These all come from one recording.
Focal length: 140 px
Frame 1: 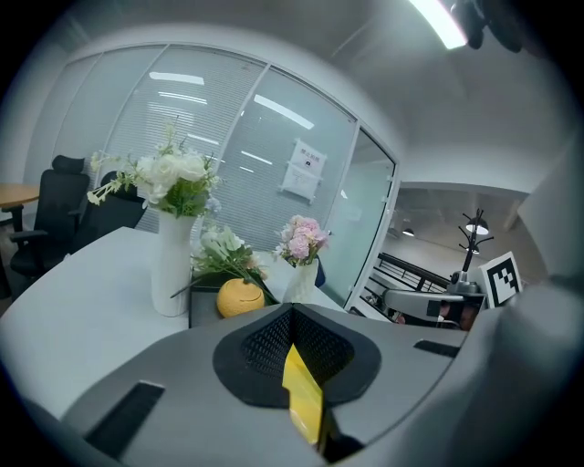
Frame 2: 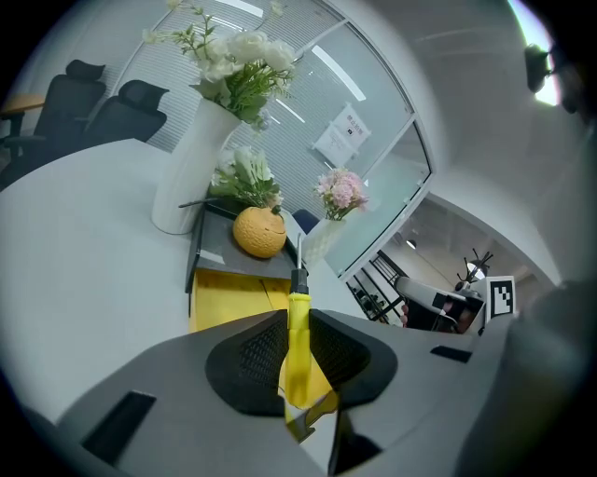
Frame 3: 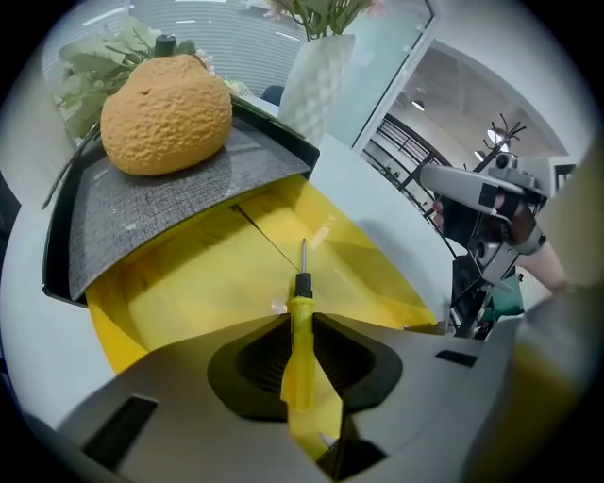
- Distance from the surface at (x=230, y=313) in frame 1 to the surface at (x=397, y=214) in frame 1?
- 193.8 in.
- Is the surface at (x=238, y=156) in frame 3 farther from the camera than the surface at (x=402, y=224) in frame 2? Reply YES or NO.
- NO.
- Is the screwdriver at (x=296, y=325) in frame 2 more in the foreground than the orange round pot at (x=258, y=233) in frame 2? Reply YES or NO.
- YES.
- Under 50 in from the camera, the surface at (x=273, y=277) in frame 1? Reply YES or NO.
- YES.
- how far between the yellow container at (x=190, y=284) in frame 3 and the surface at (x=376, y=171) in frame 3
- 18.3 in.
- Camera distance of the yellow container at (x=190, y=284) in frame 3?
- 3.7 in.
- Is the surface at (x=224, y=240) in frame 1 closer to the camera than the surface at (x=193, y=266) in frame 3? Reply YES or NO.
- NO.
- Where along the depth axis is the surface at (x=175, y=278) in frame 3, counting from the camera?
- 3.6 in.
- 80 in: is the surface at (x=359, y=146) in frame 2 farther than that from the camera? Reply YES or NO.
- NO.
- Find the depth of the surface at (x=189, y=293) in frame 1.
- 9.6 in.
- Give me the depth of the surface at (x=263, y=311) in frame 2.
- 8.9 in.
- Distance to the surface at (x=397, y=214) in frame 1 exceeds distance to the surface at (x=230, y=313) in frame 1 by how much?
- 134.9 in.
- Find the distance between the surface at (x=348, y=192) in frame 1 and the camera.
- 69.7 in.
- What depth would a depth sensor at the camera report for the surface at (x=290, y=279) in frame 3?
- 4.9 in.
